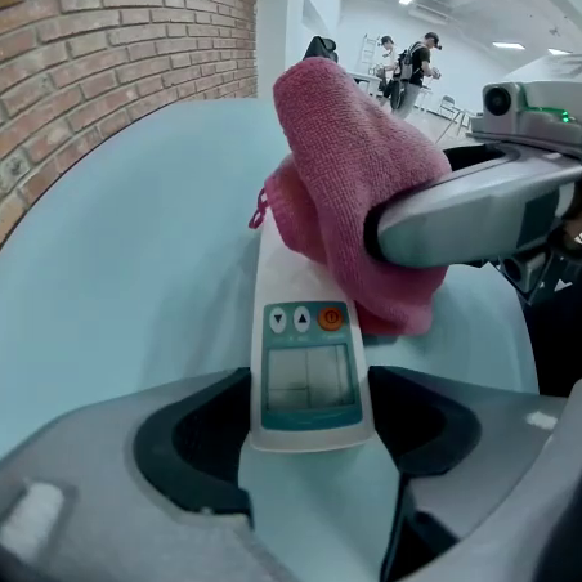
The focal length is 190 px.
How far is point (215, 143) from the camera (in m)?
0.244
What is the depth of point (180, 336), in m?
0.101
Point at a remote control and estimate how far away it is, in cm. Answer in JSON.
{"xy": [305, 374], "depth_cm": 8.0}
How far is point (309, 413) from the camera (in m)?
0.071
